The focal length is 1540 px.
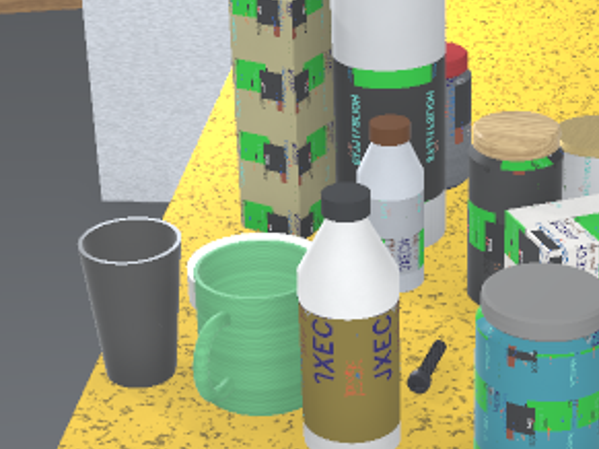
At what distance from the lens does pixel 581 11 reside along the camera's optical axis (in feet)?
5.759

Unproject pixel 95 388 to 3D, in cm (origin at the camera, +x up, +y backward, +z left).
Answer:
(-11.5, -107.2, 14.3)

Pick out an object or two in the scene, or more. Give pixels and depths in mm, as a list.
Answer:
- jar (544,377): 909 mm
- bottle (390,29): 1160 mm

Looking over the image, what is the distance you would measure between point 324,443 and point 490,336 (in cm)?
13.8

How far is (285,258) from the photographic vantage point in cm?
107.1

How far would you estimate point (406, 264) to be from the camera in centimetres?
117.4

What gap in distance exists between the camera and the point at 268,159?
1.247 metres

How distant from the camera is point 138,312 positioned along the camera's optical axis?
1037 millimetres

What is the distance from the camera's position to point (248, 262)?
107.7 centimetres

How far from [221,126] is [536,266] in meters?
0.594

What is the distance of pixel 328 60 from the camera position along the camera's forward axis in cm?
123.8

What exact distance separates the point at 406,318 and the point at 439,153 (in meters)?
0.151

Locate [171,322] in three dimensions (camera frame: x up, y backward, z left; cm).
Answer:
(-6.8, -106.0, 8.8)

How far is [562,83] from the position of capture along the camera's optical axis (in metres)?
1.560
